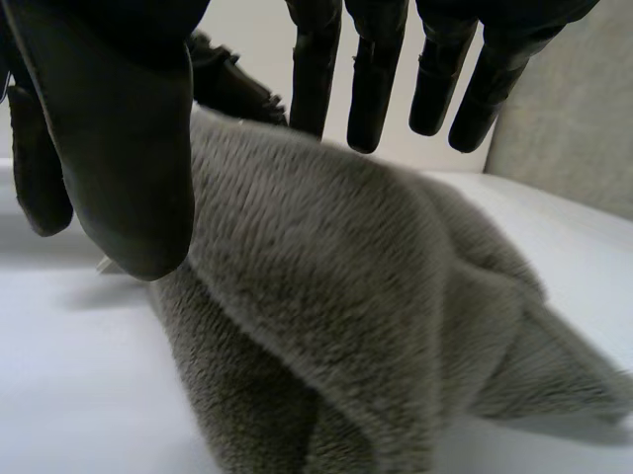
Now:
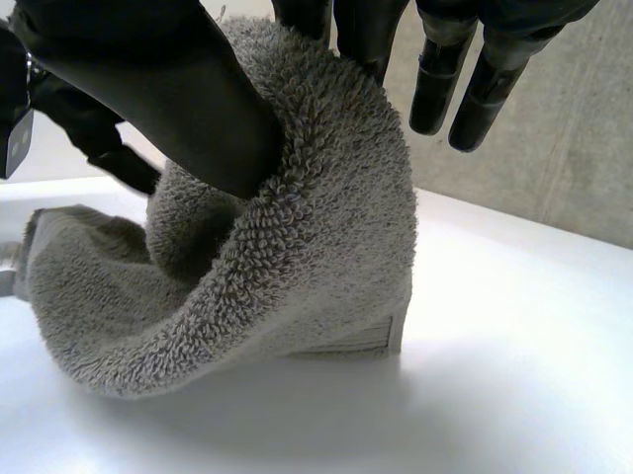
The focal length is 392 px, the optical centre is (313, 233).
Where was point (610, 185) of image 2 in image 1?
out of view
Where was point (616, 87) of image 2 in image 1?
out of view
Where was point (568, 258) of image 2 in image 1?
out of view
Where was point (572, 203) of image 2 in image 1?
out of view
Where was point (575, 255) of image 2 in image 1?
out of view
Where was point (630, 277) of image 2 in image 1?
out of view
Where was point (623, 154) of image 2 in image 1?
out of view
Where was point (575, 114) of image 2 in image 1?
out of view
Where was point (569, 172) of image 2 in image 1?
out of view
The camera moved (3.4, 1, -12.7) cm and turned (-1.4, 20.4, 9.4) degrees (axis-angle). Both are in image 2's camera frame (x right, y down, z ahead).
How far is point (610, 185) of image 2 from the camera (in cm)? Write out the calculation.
Match in image 1: out of view, so can't triangulate
Depth by eye ≈ 56.2 cm
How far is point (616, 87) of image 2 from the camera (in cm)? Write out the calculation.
Match in image 1: out of view, so can't triangulate
Depth by eye ≈ 53.7 cm
